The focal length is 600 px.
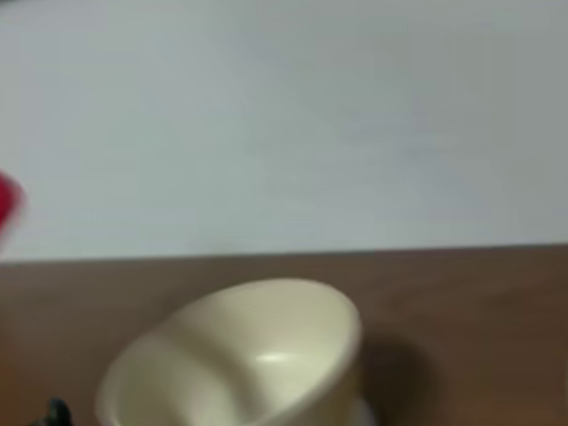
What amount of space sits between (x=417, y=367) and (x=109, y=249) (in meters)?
0.555

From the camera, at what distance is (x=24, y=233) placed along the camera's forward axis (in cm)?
95.6

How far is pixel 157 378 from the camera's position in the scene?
43.9cm

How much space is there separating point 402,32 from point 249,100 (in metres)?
0.190

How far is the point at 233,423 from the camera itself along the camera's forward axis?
421 mm

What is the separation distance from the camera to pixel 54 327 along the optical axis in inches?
29.66

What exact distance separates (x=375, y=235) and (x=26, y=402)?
393 millimetres

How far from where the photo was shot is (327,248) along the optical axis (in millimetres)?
715

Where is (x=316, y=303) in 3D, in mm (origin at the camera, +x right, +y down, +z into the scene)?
(25, 66, 432)

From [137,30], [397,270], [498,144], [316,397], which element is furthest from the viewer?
[137,30]

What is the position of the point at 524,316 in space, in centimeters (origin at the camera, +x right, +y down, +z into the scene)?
(20.3, 8.7, 48.0)

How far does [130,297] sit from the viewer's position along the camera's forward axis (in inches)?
30.04

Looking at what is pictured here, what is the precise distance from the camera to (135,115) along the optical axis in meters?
0.753

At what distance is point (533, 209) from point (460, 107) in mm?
127

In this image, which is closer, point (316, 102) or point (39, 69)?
point (316, 102)

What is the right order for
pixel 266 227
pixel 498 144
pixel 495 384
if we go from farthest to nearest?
pixel 266 227
pixel 498 144
pixel 495 384

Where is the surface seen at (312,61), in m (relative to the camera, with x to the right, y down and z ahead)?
(0.031, -0.152, 0.616)

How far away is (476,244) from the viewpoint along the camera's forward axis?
62.1 centimetres

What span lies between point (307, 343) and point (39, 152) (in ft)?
1.840

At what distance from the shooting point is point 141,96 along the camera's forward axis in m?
0.736

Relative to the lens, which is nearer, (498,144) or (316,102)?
(498,144)

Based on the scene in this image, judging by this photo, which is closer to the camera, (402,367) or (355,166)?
(402,367)
